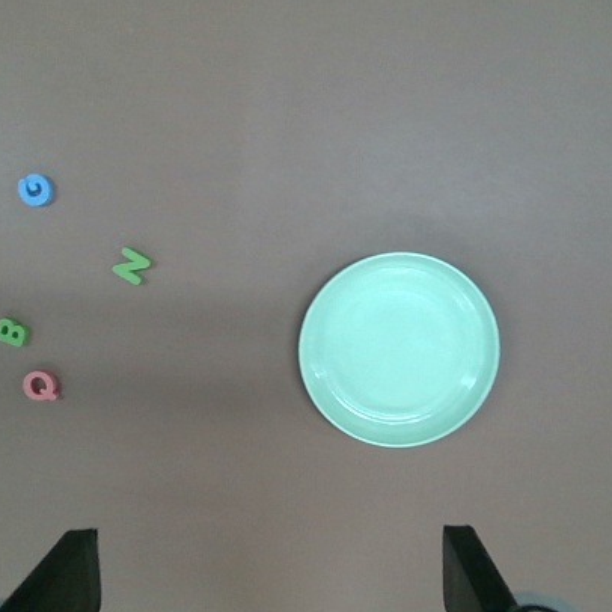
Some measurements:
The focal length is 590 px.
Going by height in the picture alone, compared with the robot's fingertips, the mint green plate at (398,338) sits higher.
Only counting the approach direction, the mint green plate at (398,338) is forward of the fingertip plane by 17.2 inches.
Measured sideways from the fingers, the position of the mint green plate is 4.2 inches right.
